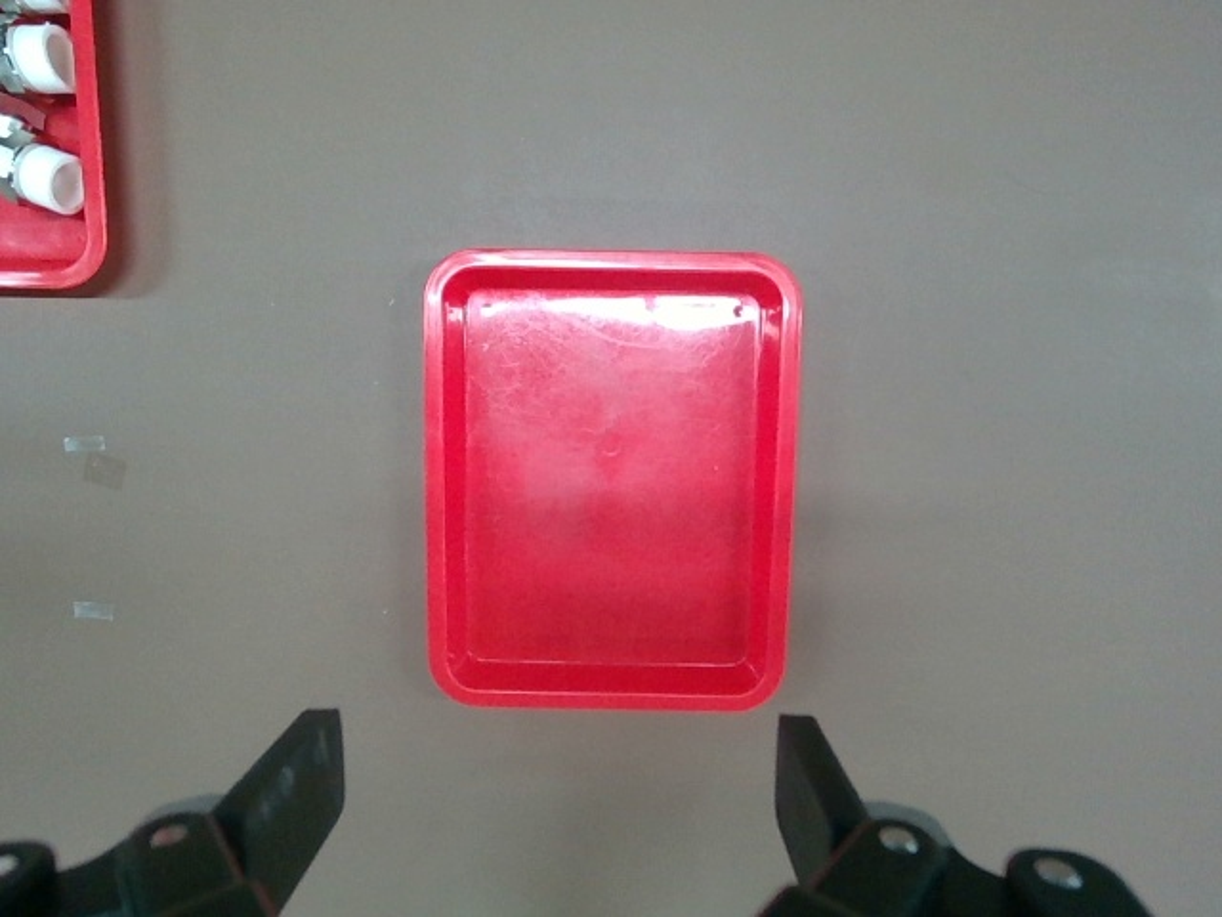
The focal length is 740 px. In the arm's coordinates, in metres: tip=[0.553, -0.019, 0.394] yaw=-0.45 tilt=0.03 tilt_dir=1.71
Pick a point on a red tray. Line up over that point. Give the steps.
Red tray: at (608, 478)
Where the gripper would land: (606, 494)
Offset right in the picture ≈ 0.002 m
Offset up in the picture ≈ 0.012 m
Picture right, in the arm's axes = (cos(yaw), sin(yaw)) = (cos(-0.45), sin(-0.45)) = (0.900, -0.435)
Picture up, in the arm's axes = (-sin(yaw), cos(yaw)) = (0.435, 0.900)
Move = offset right × picture right + offset up × picture up = 0.002 × (0.900, -0.435) + 0.012 × (0.435, 0.900) = (0.007, 0.010) m
Target = tip + move = (0.553, -0.019) + (0.007, 0.010) = (0.560, -0.009) m
Length of the move = √(0.007² + 0.010²) = 0.012 m
Lined up already (within 0.02 m)? 0.012 < 0.02, so yes
